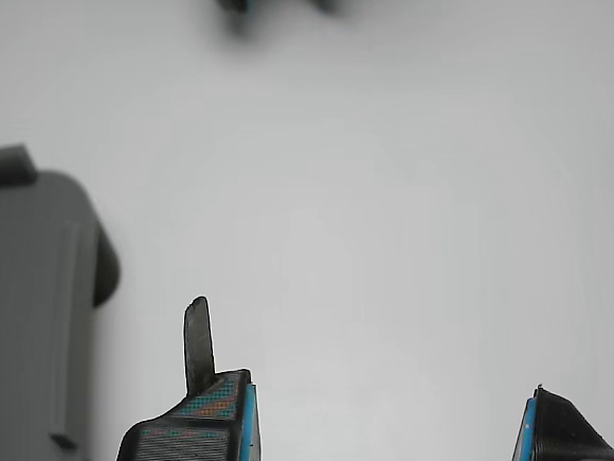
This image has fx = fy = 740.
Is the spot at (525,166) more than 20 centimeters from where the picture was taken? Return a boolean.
true
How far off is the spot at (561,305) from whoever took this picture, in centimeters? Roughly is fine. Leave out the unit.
34
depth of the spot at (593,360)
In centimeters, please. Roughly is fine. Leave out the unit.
32
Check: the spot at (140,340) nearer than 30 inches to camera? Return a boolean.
true
